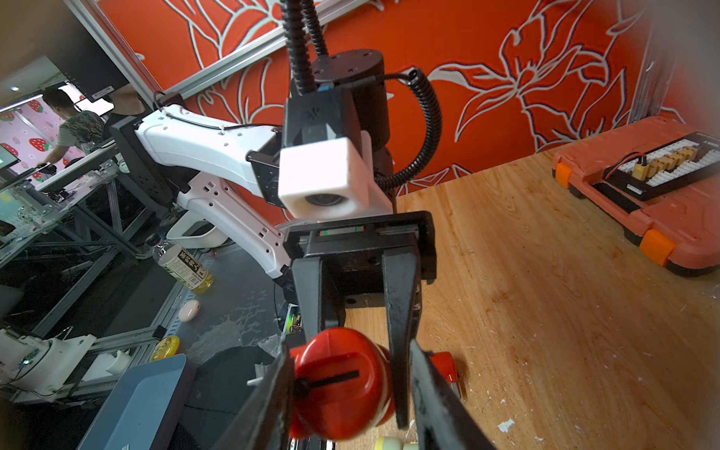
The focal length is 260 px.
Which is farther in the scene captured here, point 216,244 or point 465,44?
point 216,244

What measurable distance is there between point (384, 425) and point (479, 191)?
1.573 feet

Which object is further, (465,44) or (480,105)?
(480,105)

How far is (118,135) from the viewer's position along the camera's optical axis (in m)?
0.342

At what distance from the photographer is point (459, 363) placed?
0.400 meters

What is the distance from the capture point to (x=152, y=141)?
13.28 inches

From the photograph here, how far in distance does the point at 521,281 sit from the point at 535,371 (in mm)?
132

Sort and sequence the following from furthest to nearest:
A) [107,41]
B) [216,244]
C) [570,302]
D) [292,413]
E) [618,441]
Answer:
[216,244]
[107,41]
[570,302]
[618,441]
[292,413]

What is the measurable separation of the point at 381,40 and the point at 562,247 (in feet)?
1.641

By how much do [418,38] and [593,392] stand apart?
604 mm

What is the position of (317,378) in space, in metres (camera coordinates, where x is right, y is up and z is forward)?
(-0.016, -0.052, 0.097)

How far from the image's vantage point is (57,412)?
646 millimetres

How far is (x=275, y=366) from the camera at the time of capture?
0.084 meters

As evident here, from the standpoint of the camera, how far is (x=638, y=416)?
0.307 m

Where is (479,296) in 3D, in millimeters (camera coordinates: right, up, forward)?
(201, -112, 456)

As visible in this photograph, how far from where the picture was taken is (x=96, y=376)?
65.2cm

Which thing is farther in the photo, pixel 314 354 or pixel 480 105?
pixel 480 105

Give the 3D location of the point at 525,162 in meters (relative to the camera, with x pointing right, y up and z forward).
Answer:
(0.389, 0.138, 0.629)

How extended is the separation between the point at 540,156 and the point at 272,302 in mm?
703

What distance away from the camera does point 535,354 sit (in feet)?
1.235

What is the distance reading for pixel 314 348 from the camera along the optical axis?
0.100 metres

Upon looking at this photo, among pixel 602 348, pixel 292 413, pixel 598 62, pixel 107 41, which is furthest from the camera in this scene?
pixel 598 62

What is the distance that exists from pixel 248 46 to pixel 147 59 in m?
0.237
